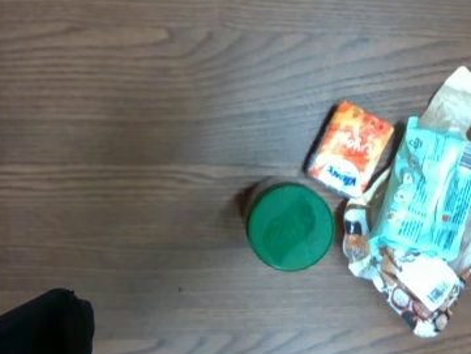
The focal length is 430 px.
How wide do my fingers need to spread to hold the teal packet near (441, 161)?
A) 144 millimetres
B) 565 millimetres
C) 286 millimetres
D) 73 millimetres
D
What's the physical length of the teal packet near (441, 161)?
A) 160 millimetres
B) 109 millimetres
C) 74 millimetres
B
